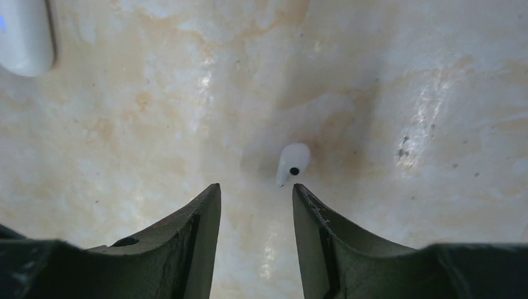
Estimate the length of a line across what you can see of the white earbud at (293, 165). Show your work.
True size ≈ 1.6 cm
Edge pixels: (279, 162), (306, 168)
Apparent size = √((306 - 279)² + (168 - 162)²) = 28 px
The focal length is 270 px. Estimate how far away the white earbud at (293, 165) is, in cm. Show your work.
Depth = focal length × true size / apparent size = 270 × 1.6 / 28 = 15.4 cm
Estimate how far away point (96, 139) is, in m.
0.207
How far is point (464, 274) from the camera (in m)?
0.031
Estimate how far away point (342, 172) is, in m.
0.150
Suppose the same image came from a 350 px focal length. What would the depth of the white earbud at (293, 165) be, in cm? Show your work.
Depth = focal length × true size / apparent size = 350 × 1.6 / 28 = 20.0 cm
